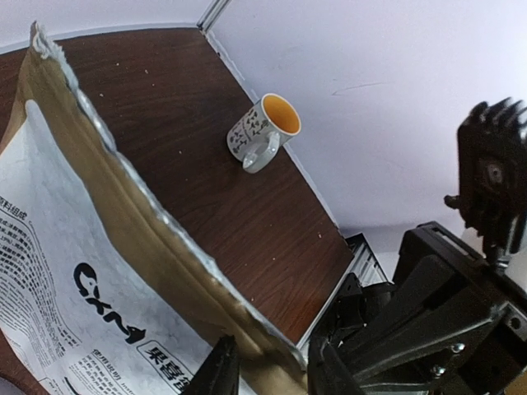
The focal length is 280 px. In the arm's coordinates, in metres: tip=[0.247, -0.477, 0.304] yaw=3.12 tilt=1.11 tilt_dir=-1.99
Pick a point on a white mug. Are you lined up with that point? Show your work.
White mug: at (262, 140)
Going straight down, the gripper lands at: (271, 349)
Error right in the picture ≈ 0.124 m (measured in the arm's xy plane; from this camera angle, the point appears left of the landing spot)
Error up in the picture ≈ 0.327 m
Picture right, in the arm's axes = (cos(yaw), sin(yaw)) = (cos(3.12), sin(3.12)) = (-1.000, 0.022)
Picture up, in the arm's axes = (-sin(yaw), cos(yaw)) = (-0.022, -1.000)
Move = error right × picture right + error up × picture up = 0.124 × (-1.000, 0.022) + 0.327 × (-0.022, -1.000) = (-0.131, -0.324) m
New position = tip + move = (0.247, -0.477) + (-0.131, -0.324) = (0.116, -0.801) m
Distance to move = √((-0.131)² + (-0.324)²) = 0.349 m
Lined up (within 0.02 m)? 0.349 ≥ 0.02, so no
